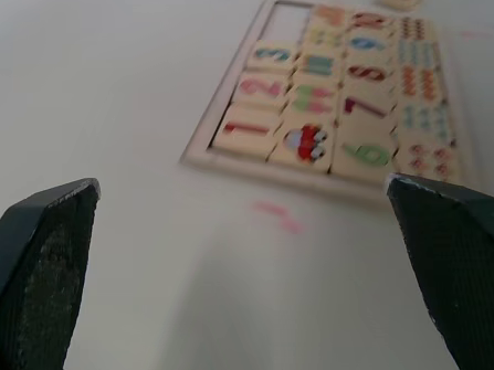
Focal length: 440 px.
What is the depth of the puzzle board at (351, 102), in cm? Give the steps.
True size: about 13.0 cm
Endpoints: (221, 82), (462, 119)
Size in pixels = sqrt((462 - 221)^2 + (119 - 82)^2) = 244 px
Depth = focal length * true size / size in pixels = 440 * 13.0 / 244 = 23.4 cm
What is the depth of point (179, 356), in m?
0.14
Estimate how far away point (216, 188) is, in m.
0.19
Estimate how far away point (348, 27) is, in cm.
30.1
